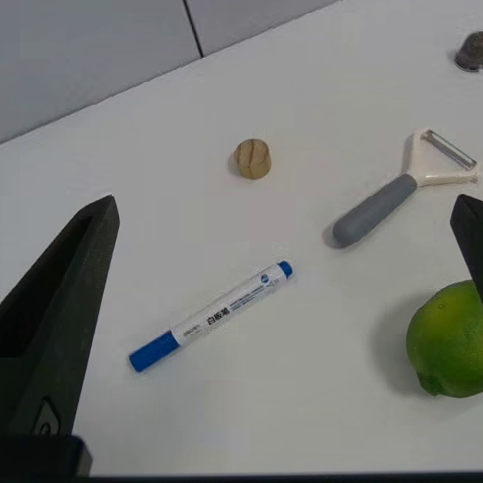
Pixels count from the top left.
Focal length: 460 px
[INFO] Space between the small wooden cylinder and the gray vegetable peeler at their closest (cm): 8.9
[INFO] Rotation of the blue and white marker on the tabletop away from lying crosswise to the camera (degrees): 30
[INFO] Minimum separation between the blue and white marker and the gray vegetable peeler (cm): 4.2
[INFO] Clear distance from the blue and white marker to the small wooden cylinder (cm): 9.4
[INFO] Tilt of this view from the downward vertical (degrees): 29
